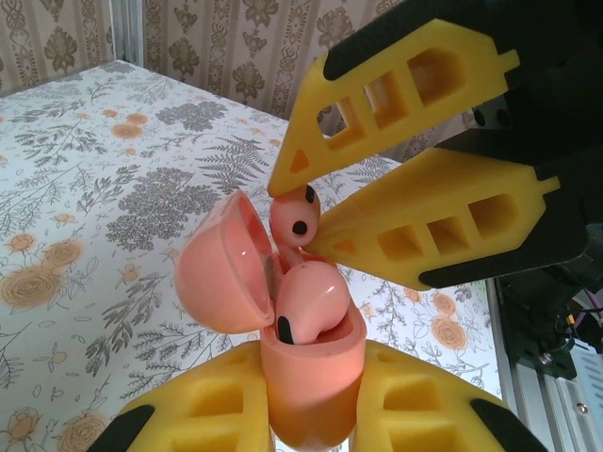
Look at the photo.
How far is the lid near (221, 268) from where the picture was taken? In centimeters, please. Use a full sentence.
From the viewpoint of this photo, the lid near (221, 268) is 6cm away.
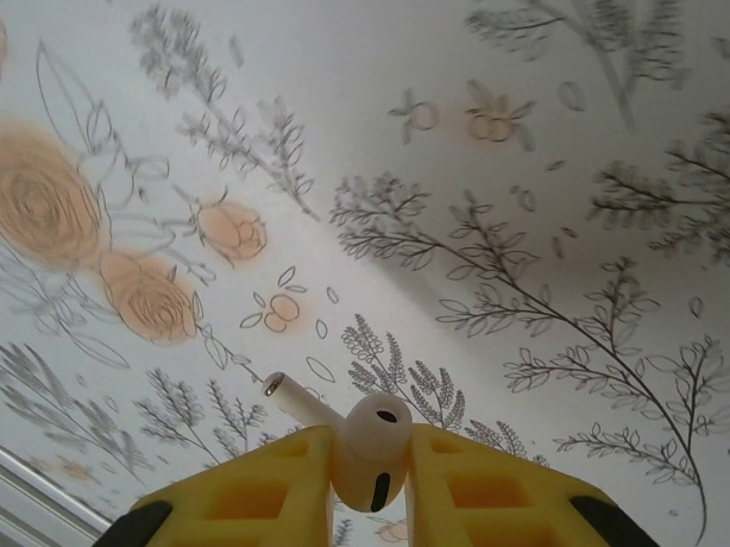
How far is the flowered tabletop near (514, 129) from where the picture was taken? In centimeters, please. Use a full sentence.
From the viewpoint of this photo, the flowered tabletop near (514, 129) is 10cm away.
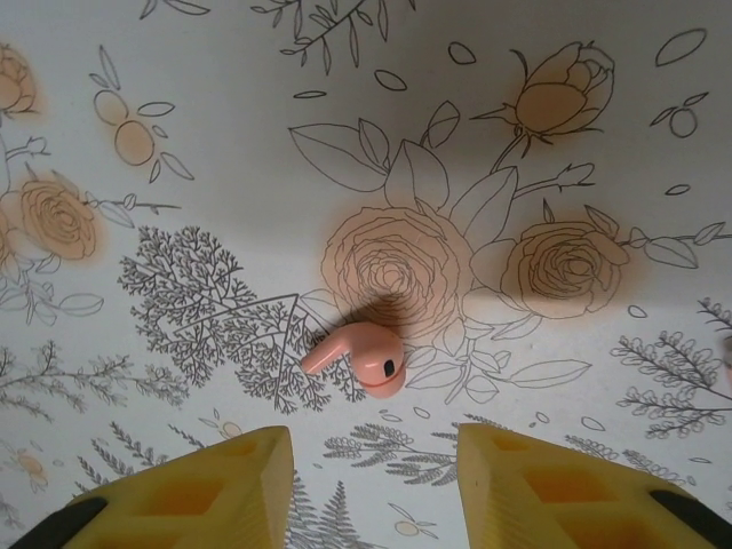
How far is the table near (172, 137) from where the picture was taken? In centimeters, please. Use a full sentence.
From the viewpoint of this photo, the table near (172, 137) is 12cm away.
